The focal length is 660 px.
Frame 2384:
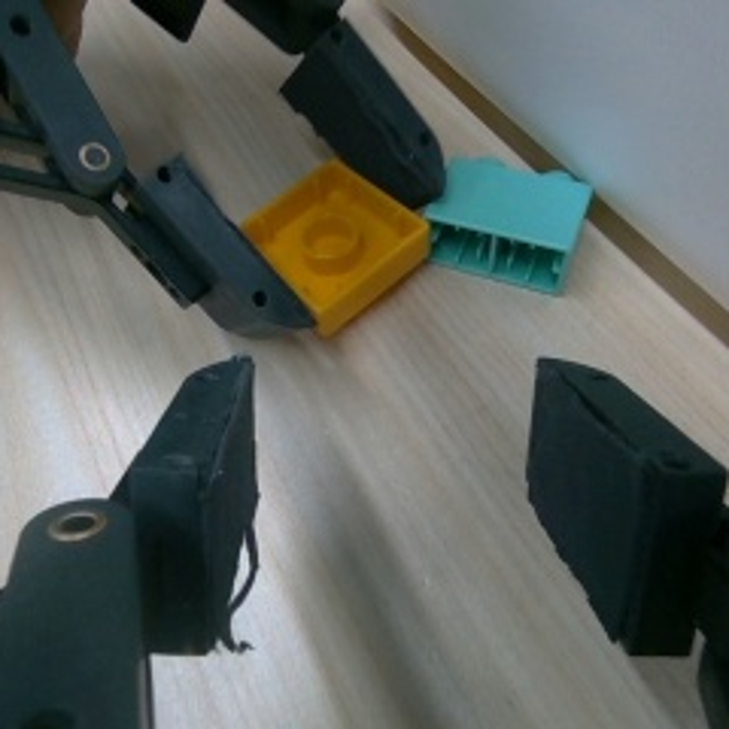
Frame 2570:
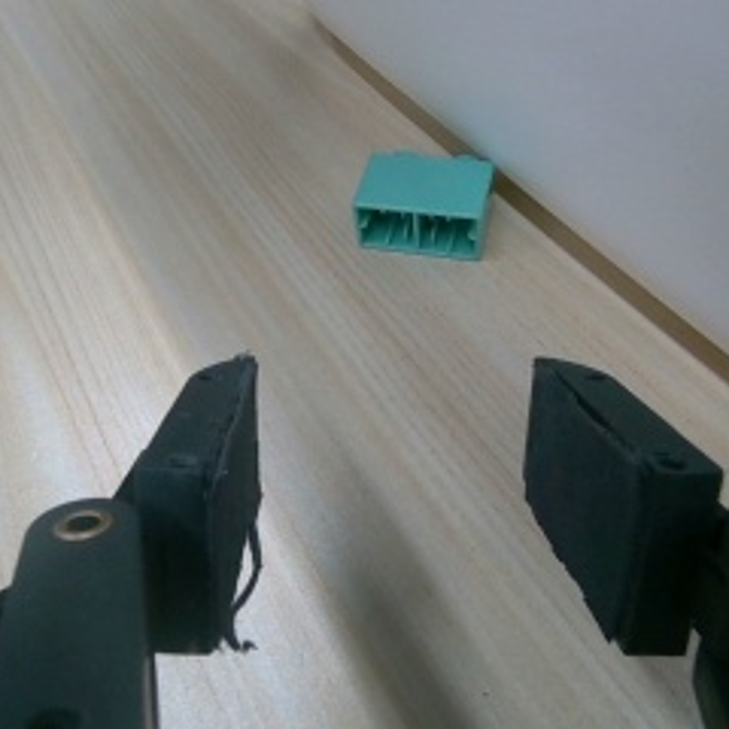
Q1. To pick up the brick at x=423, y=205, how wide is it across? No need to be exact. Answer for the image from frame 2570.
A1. 31 mm

